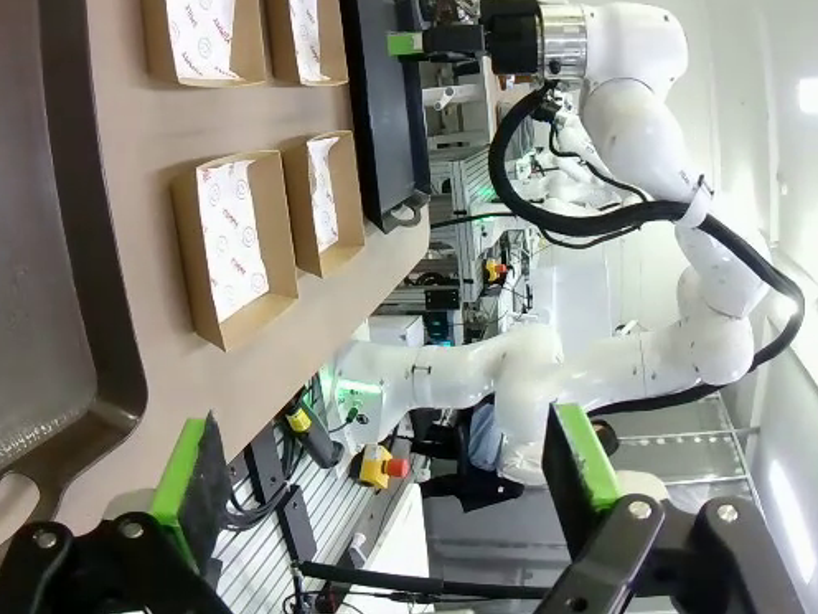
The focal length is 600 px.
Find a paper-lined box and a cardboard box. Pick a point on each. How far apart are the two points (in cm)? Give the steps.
Paper-lined box: pixel (230, 200), depth ~ 50.7 cm
Cardboard box: pixel (230, 332), depth ~ 48.8 cm
Difference in the image plane ~ 11.2 cm
Depth difference = 50.7 - 48.8 = 1.9 cm
Total distance = sqrt(difference in the image plane**2 + depth difference**2) = sqrt(11.2**2 + 1.9**2) = 11.4 cm
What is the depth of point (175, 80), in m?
0.415
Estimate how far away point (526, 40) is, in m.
0.614
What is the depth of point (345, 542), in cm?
103.5
